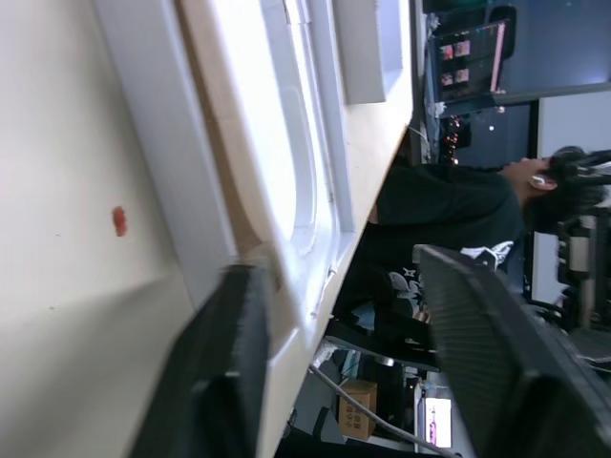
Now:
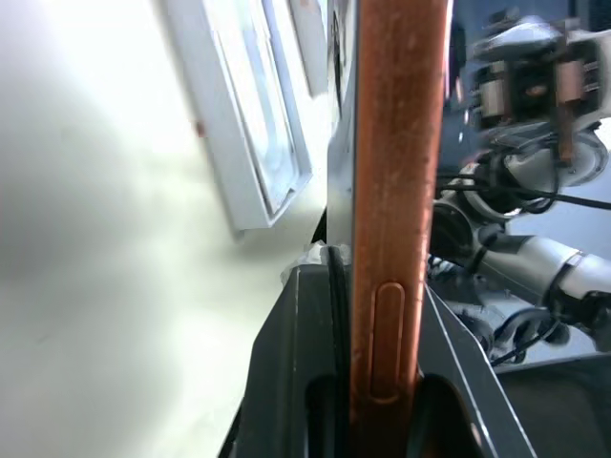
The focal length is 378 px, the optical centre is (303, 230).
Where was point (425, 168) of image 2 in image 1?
moved
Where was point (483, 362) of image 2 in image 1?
on the gripper
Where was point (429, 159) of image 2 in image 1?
moved
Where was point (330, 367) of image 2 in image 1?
on the gripper
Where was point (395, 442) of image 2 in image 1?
on the gripper
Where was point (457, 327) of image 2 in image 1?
on the gripper
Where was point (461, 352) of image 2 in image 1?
on the gripper
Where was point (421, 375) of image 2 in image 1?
on the gripper
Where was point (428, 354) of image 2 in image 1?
on the gripper
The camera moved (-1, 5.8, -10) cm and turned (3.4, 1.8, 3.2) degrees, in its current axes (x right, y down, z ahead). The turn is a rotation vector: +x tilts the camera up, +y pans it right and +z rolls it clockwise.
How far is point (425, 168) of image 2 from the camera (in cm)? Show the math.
Match in image 1: it moved, so can't triangulate
Depth by eye ≈ 5.4 cm
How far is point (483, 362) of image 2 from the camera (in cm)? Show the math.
Match in image 1: it moves with the camera, so can't triangulate
Depth by eye ≈ 6.6 cm
